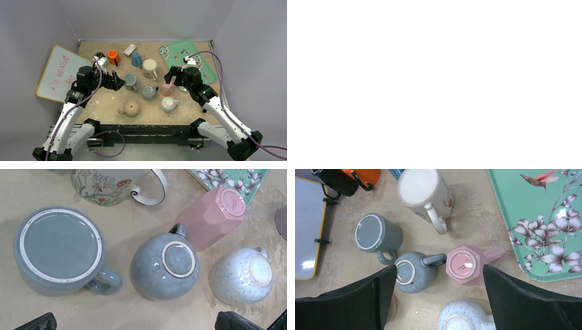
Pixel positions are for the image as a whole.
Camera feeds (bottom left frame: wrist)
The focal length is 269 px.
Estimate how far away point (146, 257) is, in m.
0.361
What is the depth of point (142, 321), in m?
0.412
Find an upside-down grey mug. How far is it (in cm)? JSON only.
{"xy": [61, 248], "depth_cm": 30.5}
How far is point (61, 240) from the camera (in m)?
0.307
